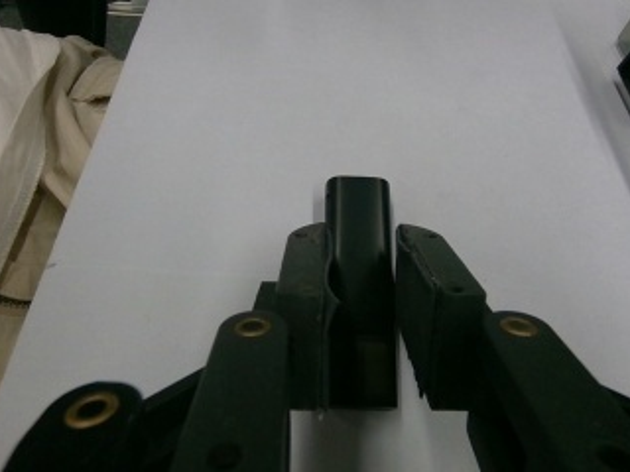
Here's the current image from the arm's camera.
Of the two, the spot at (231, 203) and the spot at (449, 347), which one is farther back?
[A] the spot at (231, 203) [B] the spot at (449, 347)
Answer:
A
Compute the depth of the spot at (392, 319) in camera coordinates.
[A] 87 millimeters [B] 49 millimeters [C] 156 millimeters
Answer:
A
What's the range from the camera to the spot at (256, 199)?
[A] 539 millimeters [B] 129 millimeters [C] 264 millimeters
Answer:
B
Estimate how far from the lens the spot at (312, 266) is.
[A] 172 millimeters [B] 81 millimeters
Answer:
B
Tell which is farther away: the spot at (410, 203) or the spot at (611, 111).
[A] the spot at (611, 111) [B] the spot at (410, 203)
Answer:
A
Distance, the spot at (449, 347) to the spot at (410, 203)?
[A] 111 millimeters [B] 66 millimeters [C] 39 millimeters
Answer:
B
